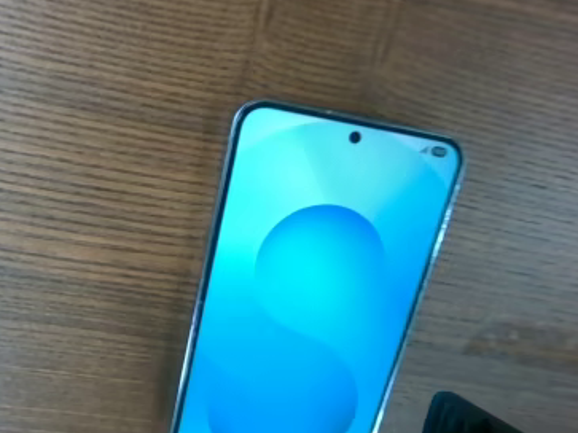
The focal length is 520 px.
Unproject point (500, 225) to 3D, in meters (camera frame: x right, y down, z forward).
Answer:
(0.068, 0.003, 0.183)

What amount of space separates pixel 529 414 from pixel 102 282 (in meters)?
0.166

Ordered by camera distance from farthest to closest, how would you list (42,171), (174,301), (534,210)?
1. (534,210)
2. (174,301)
3. (42,171)

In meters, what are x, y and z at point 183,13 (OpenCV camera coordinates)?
(-0.029, -0.056, 0.142)

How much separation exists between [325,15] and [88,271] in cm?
10.3

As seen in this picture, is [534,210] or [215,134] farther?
[534,210]

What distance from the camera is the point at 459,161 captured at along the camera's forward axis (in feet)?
0.535

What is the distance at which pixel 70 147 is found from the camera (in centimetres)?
14.2

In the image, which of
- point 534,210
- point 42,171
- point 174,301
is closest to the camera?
point 42,171

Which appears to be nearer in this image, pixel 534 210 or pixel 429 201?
pixel 429 201

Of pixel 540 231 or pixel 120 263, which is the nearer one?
pixel 120 263

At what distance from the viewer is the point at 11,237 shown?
0.144 m

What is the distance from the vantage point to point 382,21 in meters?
0.157

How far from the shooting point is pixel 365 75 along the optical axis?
0.159m

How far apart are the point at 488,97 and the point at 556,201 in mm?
44

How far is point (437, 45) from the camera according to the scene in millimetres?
162

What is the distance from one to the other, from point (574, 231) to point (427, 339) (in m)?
0.060

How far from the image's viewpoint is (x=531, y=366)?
0.662ft

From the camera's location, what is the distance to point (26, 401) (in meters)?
0.158

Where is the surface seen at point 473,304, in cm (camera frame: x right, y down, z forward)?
(6.2, 3.1, 18.9)

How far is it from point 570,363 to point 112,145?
0.595 feet

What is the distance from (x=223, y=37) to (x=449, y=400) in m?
0.108

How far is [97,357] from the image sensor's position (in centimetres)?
16.1
